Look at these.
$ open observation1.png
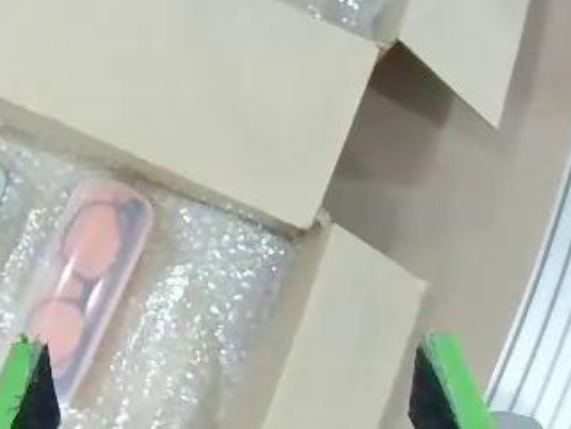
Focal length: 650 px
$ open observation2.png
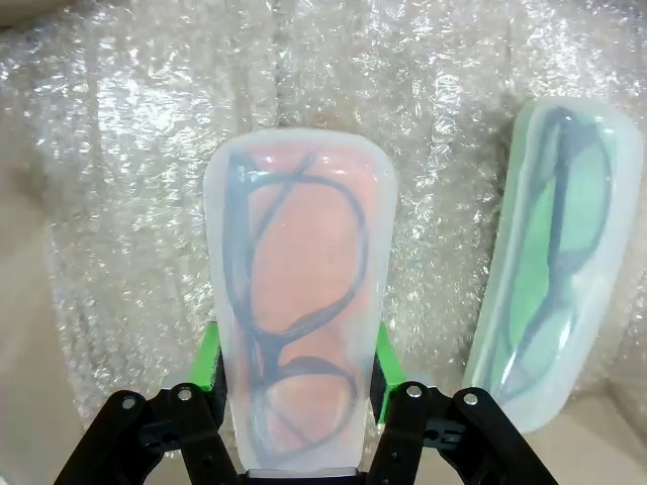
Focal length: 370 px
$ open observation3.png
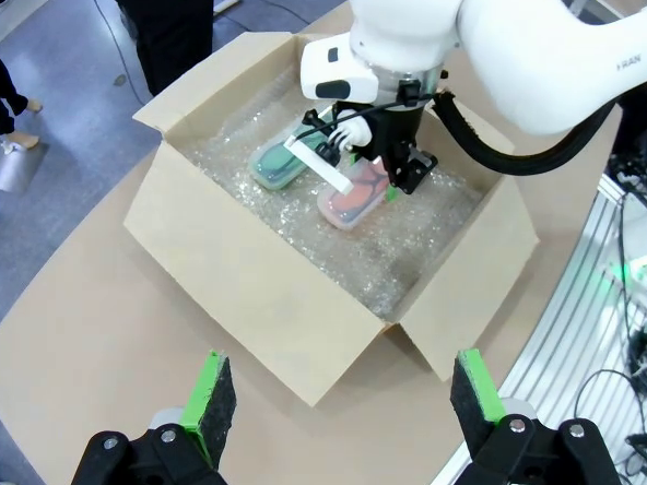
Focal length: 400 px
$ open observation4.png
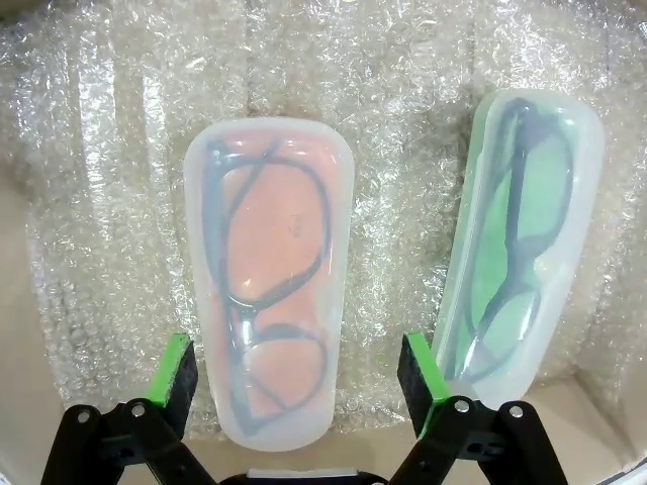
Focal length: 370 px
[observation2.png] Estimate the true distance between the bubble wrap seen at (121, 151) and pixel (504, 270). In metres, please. They're about 0.158 metres apart.
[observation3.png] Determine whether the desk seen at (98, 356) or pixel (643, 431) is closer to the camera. The nearer one is the desk seen at (98, 356).
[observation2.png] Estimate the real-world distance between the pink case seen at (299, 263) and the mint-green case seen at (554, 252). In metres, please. 0.096 metres or so.
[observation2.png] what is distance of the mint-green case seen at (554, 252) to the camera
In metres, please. The depth is 0.121 metres.
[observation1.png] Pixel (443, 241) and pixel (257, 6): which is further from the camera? Pixel (443, 241), it's more distant.
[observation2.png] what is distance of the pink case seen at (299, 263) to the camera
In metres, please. Around 0.118 metres.
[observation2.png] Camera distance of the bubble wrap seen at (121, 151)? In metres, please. It's roughly 0.130 metres from the lens.
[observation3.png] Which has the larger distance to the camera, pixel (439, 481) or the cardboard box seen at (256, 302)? Pixel (439, 481) lies farther out.
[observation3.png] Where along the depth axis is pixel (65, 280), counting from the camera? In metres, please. Maybe 0.482 metres.
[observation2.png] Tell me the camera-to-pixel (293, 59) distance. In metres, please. About 0.116 metres from the camera.
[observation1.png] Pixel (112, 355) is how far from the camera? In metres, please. About 0.447 metres.
